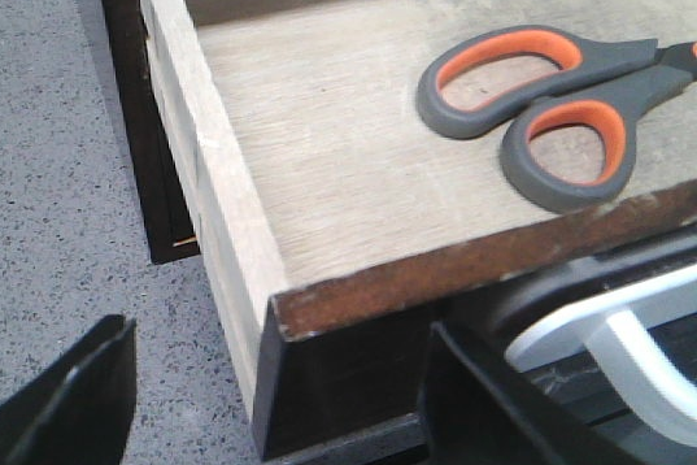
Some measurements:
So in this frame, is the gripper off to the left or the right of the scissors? Left
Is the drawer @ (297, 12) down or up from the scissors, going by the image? Up
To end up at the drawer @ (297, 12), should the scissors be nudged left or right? Left
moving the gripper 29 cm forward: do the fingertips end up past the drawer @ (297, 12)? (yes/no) Yes
